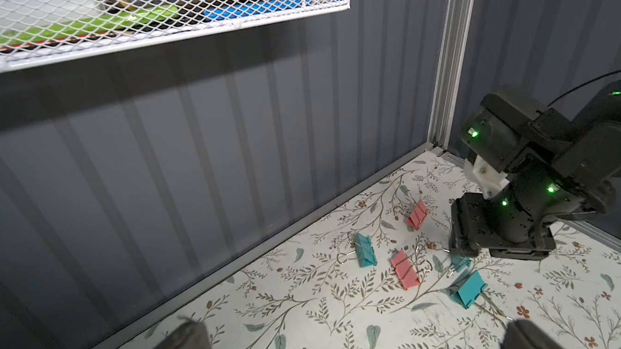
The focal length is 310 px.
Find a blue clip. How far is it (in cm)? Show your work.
Pixel: (471, 288)
Opposite edges: (460, 302), (481, 276)
Apparent size = √((481 − 460)² + (302 − 276)²) = 33 px
True size ≈ 4.8 cm
Depth = focal length × true size ÷ apparent size = 310 × 4.8 ÷ 33 = 45.1 cm
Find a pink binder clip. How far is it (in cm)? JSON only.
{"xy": [418, 214], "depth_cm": 55.4}
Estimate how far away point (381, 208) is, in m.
0.583
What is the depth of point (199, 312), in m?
0.431
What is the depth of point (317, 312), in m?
0.429
